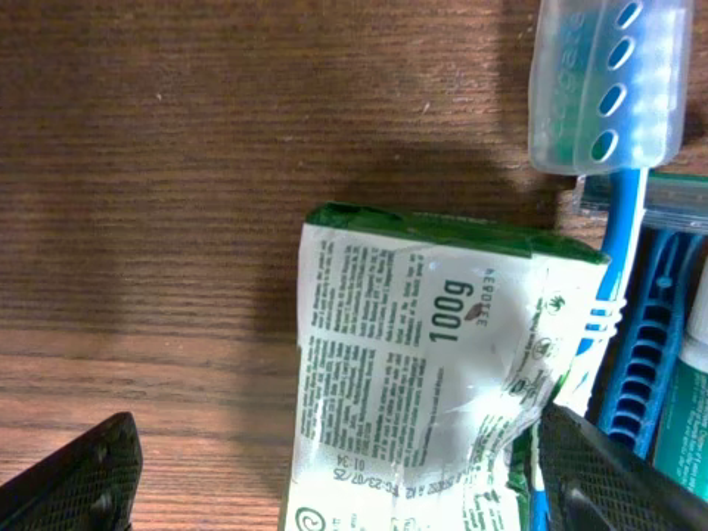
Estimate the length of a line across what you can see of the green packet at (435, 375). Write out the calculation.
Actual size: about 4.7 cm
Endpoints: (302, 366), (555, 384)
Size in the image = sqrt((555 - 302)^2 + (384 - 366)^2) = 254 px
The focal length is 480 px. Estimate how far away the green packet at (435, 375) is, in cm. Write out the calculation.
Depth = focal length * actual size / size in the image = 480 * 4.7 / 254 = 8.9 cm
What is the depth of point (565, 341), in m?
0.084
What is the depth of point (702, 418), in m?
0.101
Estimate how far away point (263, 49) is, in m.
0.102
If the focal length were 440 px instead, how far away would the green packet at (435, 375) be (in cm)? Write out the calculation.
Depth = focal length * actual size / size in the image = 440 * 4.7 / 254 = 8.1 cm
